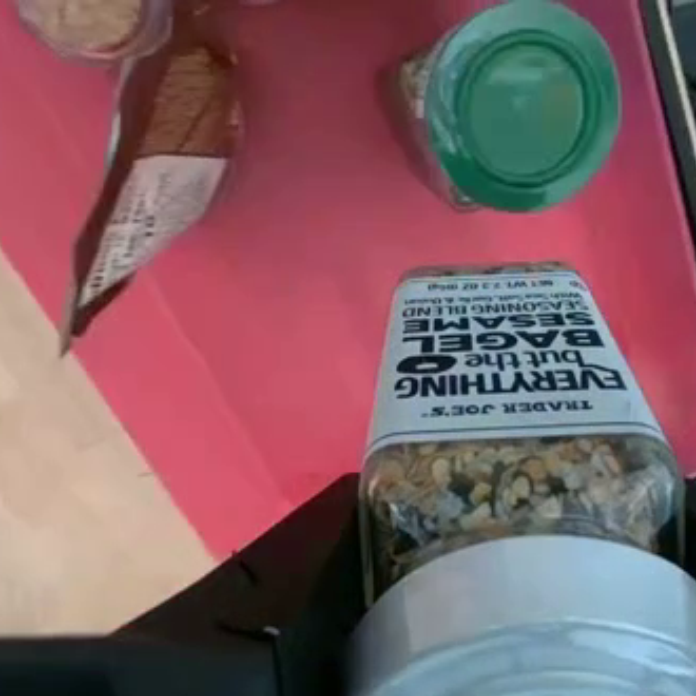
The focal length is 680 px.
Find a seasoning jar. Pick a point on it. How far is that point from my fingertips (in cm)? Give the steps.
Where the fingertips would meet: pixel (510, 501), depth ≈ 10.9 cm
Seasoning jar: pixel (119, 41), depth ≈ 17.9 cm
Ahead = object depth - fingertip depth = 17.9 - 10.9 = 7.0 cm
Right of the fingertips ≈ -9.7 cm
Down from the fingertips ≈ -11.0 cm
Total distance = sqrt(ahead^2 + right^2 + down^2) = sqrt(7.0^2 + (-9.7)^2 + (-11.0)^2) = 16.3 cm
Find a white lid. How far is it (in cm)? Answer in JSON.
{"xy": [540, 646], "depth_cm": 6.4}
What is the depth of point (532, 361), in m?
0.102
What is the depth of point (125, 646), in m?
0.037
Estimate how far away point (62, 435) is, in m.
0.275
